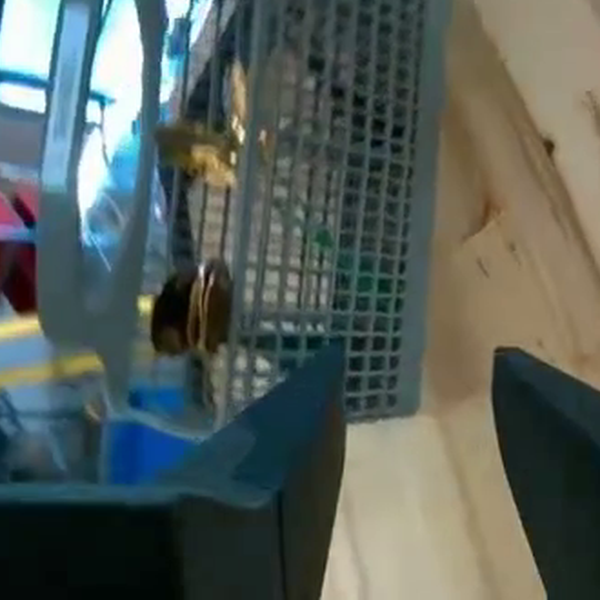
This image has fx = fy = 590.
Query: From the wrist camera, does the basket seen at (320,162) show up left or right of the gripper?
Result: Left.
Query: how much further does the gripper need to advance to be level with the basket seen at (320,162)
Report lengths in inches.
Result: 9.0 inches more.
